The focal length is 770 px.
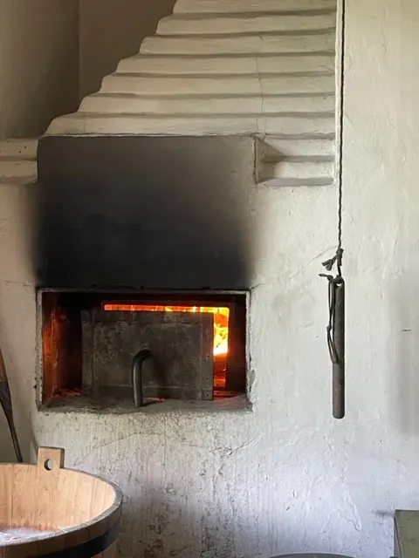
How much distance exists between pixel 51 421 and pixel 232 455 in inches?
21.7

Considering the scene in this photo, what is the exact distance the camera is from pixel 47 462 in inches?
78.7

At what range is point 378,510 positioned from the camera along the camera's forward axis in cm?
218

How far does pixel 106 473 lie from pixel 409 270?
3.48 feet

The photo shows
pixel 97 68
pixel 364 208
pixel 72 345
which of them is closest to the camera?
pixel 364 208

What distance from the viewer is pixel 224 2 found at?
2.32 meters

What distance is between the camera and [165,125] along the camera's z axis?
2.25 meters

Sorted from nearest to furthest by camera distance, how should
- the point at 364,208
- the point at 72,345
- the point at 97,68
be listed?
the point at 364,208 < the point at 72,345 < the point at 97,68

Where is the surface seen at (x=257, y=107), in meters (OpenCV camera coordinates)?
(0.14, -0.50, 2.24)

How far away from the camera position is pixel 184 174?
2.23 m

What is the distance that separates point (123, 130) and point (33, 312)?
0.61m

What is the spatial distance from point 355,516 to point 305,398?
0.36 metres

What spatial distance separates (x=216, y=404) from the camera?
235cm

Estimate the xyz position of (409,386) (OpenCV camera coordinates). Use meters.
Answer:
(0.56, 0.30, 2.15)

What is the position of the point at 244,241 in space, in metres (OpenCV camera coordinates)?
(0.10, -0.11, 2.23)

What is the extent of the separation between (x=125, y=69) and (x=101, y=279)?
0.63 m

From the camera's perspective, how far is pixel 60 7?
9.27 ft

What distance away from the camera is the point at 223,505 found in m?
2.24

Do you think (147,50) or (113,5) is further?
(113,5)

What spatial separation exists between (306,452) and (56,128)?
3.94ft

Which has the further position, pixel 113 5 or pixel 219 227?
pixel 113 5

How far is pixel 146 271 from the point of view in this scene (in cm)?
227

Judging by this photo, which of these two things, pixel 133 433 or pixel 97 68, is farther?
pixel 97 68
